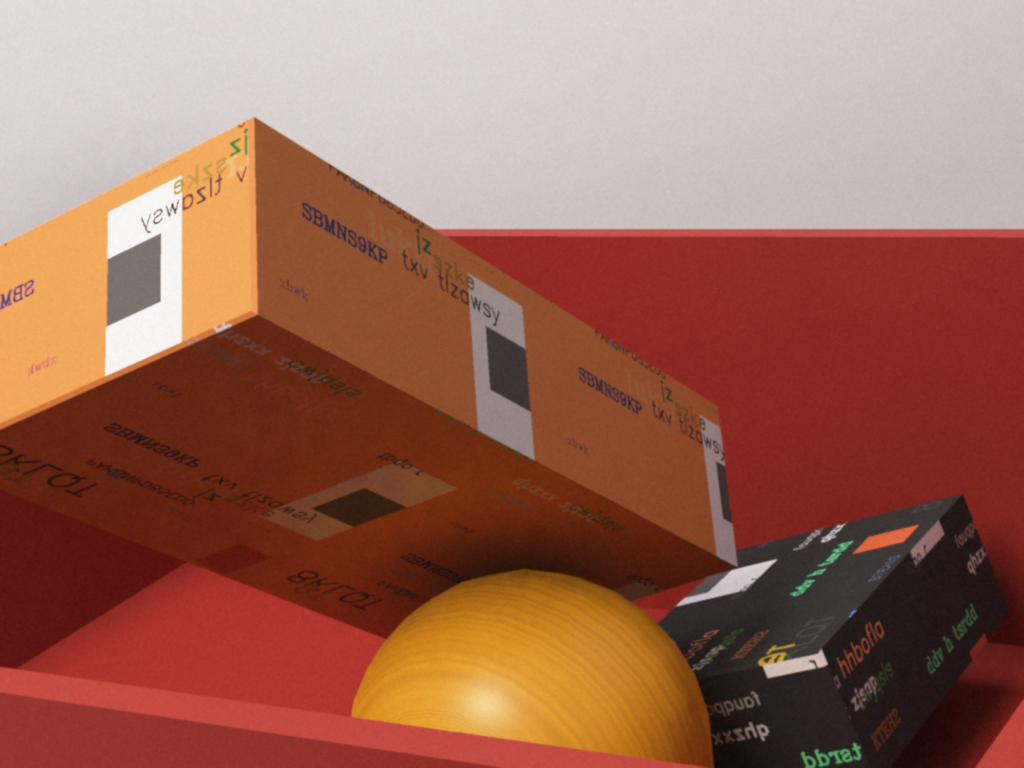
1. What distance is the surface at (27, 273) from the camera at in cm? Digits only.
42.7
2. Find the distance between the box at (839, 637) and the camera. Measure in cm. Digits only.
49.6
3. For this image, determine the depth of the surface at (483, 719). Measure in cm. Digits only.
45.1
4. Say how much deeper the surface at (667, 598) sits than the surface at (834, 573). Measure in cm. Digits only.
11.0
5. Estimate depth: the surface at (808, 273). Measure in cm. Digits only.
59.5
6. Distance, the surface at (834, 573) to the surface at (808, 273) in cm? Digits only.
9.3
